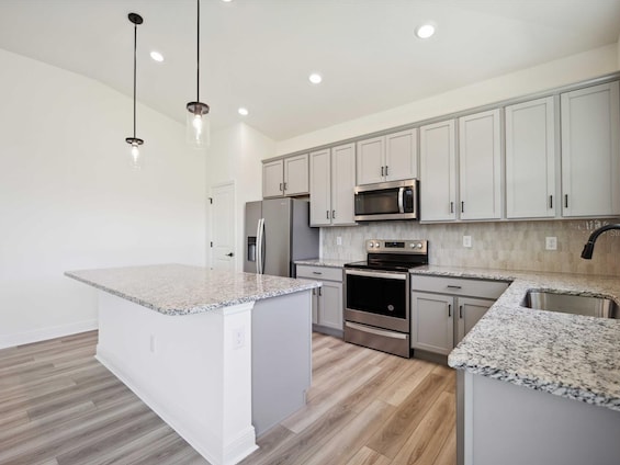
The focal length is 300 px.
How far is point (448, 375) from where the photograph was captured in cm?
260

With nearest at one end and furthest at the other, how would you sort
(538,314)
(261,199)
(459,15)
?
1. (538,314)
2. (459,15)
3. (261,199)

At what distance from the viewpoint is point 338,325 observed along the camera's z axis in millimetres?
3477

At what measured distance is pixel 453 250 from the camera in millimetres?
3246

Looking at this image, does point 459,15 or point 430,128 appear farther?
point 430,128

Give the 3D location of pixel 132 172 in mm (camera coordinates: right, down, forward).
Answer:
(-2579, -864, 4178)

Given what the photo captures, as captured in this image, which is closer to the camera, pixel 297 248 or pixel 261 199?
pixel 297 248

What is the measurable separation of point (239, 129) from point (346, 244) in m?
2.32

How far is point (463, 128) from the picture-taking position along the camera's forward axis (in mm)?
2923

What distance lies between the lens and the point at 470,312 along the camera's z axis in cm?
261

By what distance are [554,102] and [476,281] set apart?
159cm

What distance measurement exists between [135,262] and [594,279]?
5051 mm

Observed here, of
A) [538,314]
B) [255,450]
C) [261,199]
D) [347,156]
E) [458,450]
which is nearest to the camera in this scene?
[458,450]

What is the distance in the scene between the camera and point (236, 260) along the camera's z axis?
4504mm

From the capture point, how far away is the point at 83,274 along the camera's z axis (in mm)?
2472

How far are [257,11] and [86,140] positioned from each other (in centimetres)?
281

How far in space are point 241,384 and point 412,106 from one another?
339cm

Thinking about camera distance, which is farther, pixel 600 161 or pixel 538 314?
pixel 600 161

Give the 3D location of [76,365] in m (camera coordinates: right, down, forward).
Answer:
(-2.25, 1.28, 2.76)

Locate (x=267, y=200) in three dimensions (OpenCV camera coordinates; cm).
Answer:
(-63, -47, 425)

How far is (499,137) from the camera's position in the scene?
2.74 m

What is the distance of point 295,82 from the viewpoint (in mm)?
3439

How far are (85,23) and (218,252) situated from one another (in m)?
3.20
